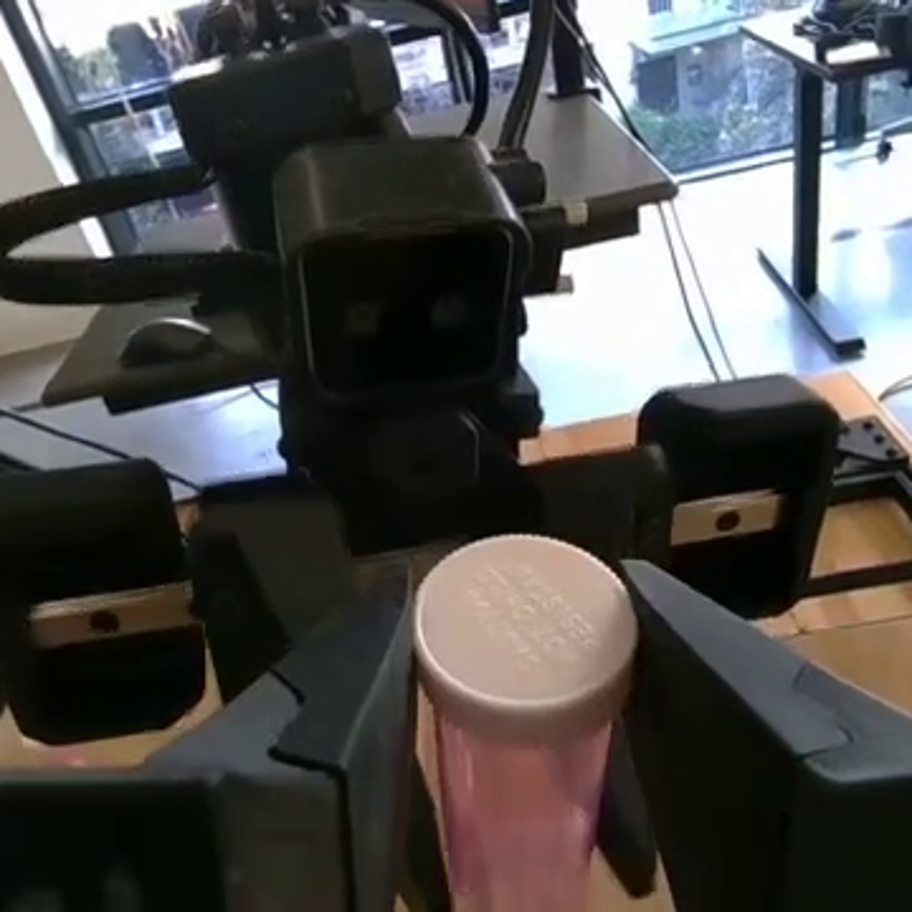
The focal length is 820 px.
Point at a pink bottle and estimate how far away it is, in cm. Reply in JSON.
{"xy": [525, 619], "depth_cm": 9.4}
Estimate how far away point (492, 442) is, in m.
0.166
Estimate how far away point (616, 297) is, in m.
2.840
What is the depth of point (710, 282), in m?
2.774
